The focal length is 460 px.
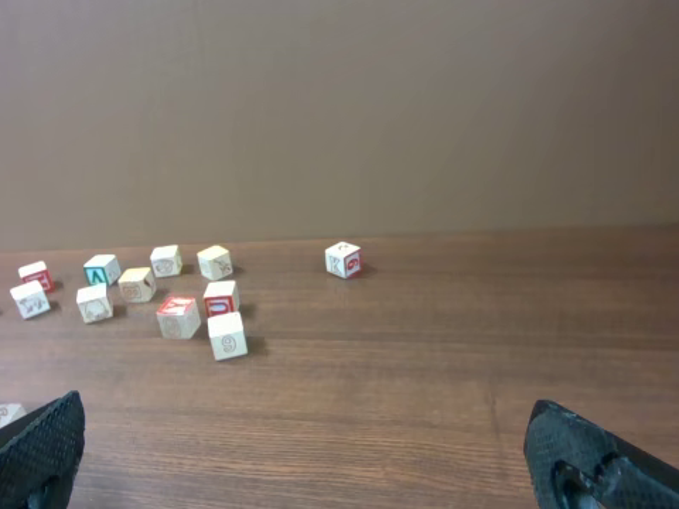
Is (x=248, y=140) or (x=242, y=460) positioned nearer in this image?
(x=242, y=460)

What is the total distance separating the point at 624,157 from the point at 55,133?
2.411ft

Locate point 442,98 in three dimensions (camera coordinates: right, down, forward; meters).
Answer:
(0.121, -0.186, 0.556)

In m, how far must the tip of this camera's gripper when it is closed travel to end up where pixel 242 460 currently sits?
0.251

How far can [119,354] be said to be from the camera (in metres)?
0.430

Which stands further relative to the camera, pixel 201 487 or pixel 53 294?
pixel 53 294

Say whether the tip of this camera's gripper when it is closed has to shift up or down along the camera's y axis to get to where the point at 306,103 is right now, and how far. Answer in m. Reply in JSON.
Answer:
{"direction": "up", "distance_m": 0.221}

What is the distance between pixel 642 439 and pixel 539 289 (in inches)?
7.64

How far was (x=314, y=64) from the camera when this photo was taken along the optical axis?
1.790 feet

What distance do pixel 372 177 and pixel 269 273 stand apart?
0.185 meters

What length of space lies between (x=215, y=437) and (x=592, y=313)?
1.161ft

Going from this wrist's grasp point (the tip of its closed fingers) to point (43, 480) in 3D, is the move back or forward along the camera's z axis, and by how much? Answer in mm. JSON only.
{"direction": "back", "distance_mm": 17}

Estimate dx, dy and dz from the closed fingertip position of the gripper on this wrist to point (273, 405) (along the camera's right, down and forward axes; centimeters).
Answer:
(-4.5, 8.4, 26.4)

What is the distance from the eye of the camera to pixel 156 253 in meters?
0.563

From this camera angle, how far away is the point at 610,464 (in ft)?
0.242

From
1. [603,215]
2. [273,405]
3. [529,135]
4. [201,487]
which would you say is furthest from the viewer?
[603,215]

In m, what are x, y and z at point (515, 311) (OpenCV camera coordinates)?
(0.168, 0.055, 0.454)

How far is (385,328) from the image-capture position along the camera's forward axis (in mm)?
443

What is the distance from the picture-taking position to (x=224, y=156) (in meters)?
0.603

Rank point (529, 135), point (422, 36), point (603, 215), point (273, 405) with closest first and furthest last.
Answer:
point (273, 405)
point (422, 36)
point (529, 135)
point (603, 215)

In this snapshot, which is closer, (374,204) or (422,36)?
(422,36)

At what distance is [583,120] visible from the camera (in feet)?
1.827

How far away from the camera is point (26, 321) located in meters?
0.496

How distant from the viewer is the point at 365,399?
361 millimetres

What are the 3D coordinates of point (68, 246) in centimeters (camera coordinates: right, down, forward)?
(-42.1, -1.2, 68.1)

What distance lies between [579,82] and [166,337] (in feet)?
1.748

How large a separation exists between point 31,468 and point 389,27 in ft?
1.799
